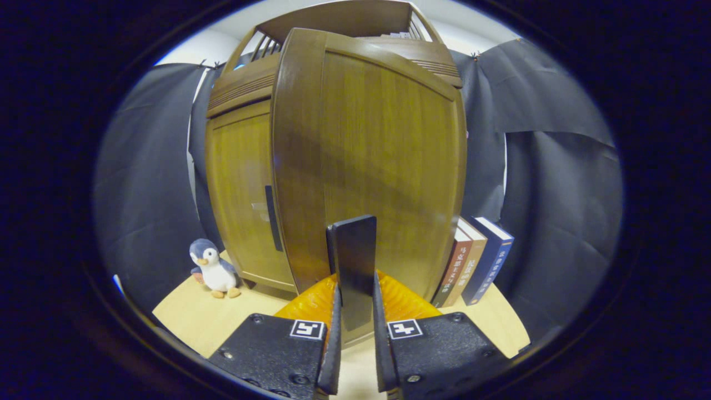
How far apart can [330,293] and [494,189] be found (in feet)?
3.47

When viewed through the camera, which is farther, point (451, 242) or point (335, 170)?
point (451, 242)

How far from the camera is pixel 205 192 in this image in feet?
2.44

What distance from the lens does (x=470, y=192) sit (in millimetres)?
807

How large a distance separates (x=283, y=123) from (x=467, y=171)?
93.0cm

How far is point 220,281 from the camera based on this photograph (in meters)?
0.39

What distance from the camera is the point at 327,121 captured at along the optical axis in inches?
4.85

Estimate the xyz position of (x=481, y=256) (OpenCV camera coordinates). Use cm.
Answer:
(33.0, 15.8, 36.4)

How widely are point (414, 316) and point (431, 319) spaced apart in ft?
0.04

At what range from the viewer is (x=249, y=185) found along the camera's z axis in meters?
0.31

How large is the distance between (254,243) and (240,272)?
18.0cm

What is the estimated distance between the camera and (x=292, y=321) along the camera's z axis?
63 mm

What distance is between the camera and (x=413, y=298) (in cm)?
9.3

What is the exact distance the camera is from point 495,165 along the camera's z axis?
2.446 feet

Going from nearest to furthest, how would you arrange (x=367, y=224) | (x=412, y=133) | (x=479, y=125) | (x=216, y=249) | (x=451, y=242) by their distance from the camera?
(x=367, y=224) < (x=412, y=133) < (x=451, y=242) < (x=216, y=249) < (x=479, y=125)

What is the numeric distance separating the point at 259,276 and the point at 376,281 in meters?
0.44

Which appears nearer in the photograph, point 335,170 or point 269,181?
point 335,170

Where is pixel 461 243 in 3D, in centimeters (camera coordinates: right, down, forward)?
(22.3, 9.4, 32.0)

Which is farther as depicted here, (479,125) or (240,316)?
(479,125)

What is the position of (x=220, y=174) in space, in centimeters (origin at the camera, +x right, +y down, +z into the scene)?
(-30.8, -7.8, 31.0)

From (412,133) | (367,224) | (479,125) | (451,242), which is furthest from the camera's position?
(479,125)

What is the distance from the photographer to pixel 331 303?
9.3 centimetres

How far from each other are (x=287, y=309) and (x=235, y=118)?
39.8 centimetres
